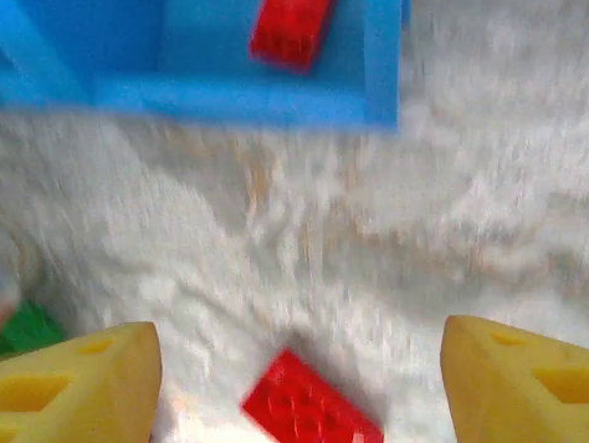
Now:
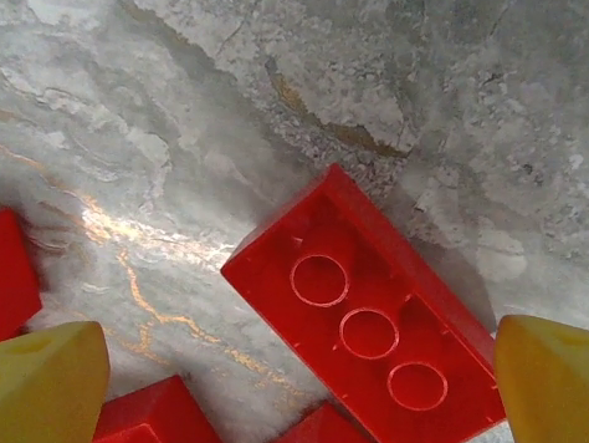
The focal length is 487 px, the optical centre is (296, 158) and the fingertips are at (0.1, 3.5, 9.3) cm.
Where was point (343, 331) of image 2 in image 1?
[296, 430]
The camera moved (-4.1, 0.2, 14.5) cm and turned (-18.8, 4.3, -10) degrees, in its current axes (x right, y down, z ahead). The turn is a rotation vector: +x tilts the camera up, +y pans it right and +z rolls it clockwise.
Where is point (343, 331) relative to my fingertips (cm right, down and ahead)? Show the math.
Same point in image 1: (296, 430)
Lens distortion: small
With the camera's turn undone = (296, 430) rotated by (18.8, -4.3, 10) degrees = (232, 242)
Shift in x = 232 - 343 = -111 px
Pixels from centre = 232 - 296 = -64 px
Depth = (focal length * move right - pixels from centre * move ahead) / shift = (487 * (-4.1) - (-64) * 14.5) / (-111) = (-1996.7 - (-928)) / (-111) = -1068.7 / (-111) = 9.6 cm
Right of the camera = (x - centre x) * depth / focal length = (343 - 296) * 9.6 / 487 = 0.9 cm
Down from the camera = (y - centre y) * depth / focal length = (331 - 158) * 9.6 / 487 = 3.4 cm
From the fingertips = (right, down, depth) - fingertips = (0.9, 3.4, 9.6) - (0.1, 3.5, 9.3) = (0.8, -0.1, 0.3) cm
Would the fingertips close on that exact spot? yes
